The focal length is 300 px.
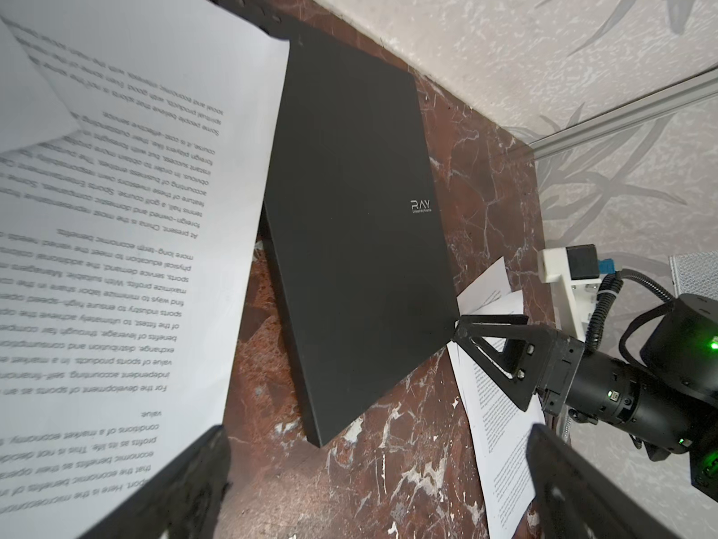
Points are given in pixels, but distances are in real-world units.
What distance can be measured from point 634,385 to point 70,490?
0.389 m

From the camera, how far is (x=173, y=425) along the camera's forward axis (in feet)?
0.587

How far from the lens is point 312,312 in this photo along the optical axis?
0.764 ft

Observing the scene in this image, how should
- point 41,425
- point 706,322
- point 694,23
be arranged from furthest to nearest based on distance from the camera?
point 694,23 > point 706,322 > point 41,425

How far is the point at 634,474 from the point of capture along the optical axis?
0.564 m

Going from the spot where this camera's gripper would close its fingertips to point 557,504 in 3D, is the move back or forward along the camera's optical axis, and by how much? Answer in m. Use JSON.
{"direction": "back", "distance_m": 0.018}

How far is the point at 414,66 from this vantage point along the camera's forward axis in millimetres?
404

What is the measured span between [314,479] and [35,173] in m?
0.242

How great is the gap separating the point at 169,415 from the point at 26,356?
0.221 feet

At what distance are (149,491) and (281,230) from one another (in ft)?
0.560

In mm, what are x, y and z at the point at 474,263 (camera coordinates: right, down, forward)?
(167, -8, 425)

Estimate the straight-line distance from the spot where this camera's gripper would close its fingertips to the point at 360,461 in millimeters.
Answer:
197

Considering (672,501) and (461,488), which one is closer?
(461,488)

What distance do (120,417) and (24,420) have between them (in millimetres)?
34

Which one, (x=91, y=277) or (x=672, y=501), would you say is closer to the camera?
(x=91, y=277)

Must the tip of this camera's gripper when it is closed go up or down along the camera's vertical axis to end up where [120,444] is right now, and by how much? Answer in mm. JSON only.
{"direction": "down", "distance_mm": 34}

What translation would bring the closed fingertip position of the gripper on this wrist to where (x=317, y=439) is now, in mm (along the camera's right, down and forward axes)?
(-33, 62, 123)

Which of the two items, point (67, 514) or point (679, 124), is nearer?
point (67, 514)

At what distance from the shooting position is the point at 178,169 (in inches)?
7.75

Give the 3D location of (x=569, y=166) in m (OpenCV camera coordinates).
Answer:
(0.467, -0.213, 0.638)

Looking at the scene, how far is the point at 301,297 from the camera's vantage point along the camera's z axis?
0.752 ft

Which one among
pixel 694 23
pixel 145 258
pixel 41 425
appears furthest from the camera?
pixel 694 23

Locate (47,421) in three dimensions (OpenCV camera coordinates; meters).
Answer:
(-0.144, 0.066, 0.150)

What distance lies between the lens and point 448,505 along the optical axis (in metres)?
0.329

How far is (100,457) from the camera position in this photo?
0.523 feet

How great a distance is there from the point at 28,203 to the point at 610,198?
0.810m

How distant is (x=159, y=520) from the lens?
0.227ft
